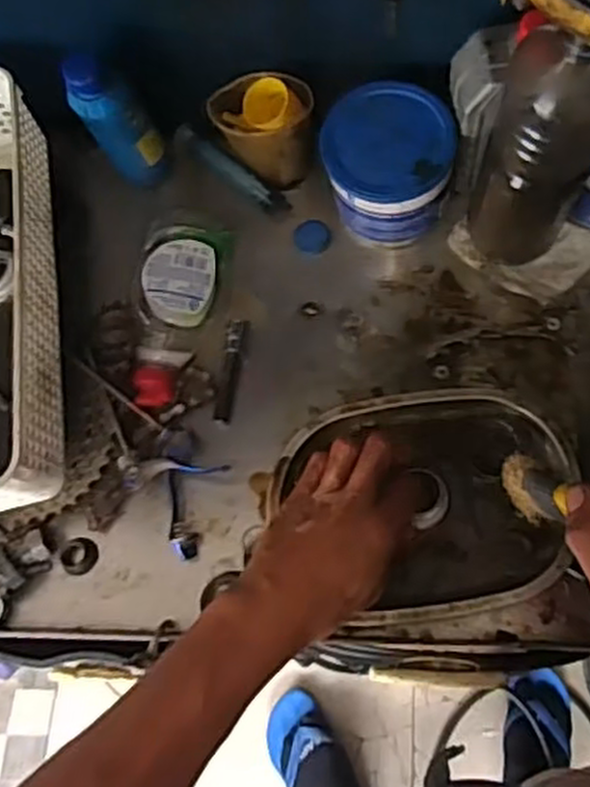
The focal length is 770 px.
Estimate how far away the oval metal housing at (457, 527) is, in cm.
56.3
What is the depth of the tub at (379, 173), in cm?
63.7
